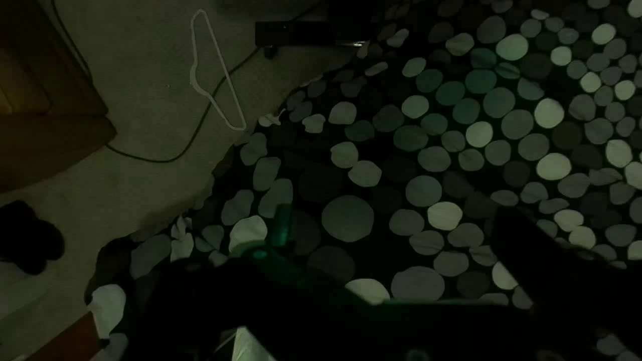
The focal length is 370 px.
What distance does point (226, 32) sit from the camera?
4.431 feet

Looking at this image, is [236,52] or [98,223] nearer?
[236,52]

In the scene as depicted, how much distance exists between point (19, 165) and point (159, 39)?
2.090ft

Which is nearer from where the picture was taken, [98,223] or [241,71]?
[241,71]

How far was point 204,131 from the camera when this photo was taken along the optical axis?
1.43m

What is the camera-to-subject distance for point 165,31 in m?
1.39

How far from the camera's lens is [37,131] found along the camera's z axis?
3.850 ft

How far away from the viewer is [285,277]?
10.3cm

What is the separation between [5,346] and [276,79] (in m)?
1.76

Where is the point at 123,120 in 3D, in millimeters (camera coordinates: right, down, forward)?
(-798, -244, 1468)

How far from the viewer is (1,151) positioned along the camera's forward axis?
3.497ft

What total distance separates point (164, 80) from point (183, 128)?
19.5 centimetres

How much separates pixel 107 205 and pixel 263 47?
926mm

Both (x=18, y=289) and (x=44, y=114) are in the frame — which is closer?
(x=44, y=114)

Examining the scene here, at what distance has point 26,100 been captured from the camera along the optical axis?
117.7 centimetres

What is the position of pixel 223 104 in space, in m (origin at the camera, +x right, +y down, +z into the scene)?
(-0.380, -0.292, 1.398)

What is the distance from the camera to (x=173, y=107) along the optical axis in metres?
1.43

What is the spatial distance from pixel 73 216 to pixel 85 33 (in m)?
0.75

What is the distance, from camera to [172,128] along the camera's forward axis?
4.734ft

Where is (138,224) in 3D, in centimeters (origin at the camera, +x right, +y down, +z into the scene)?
(-77.5, 18.1, 154.1)

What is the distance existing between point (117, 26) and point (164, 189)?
25.50 inches
